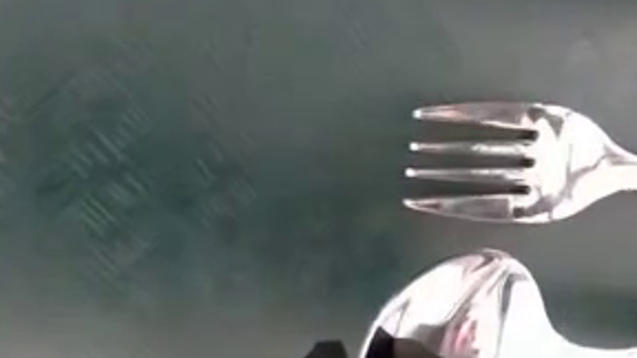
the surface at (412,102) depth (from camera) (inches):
6.6
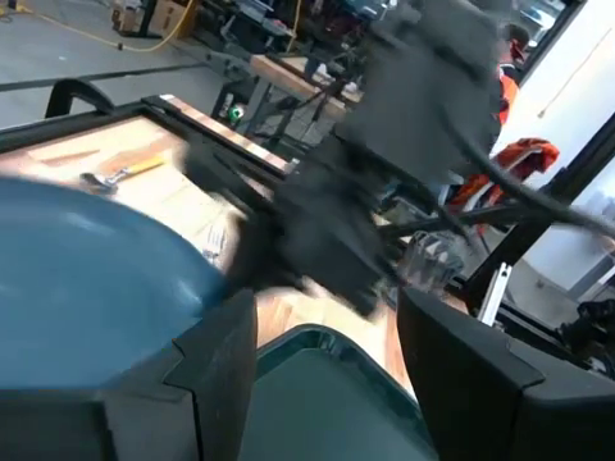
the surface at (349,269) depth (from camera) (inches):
9.6
